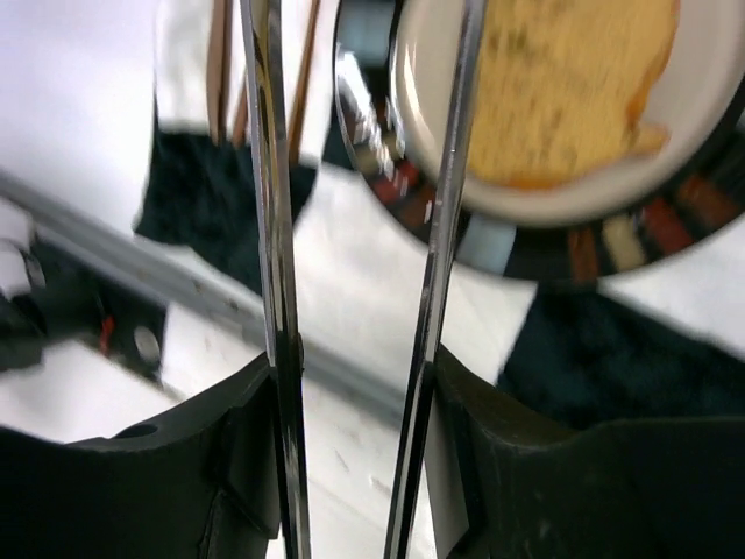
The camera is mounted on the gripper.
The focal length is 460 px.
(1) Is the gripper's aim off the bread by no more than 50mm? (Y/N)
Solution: N.
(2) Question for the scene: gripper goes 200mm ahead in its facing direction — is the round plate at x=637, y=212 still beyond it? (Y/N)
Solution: N.
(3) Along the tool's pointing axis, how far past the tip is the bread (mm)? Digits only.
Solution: 119
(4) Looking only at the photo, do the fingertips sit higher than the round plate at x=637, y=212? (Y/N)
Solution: N.
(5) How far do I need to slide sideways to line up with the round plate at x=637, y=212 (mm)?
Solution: right: 129
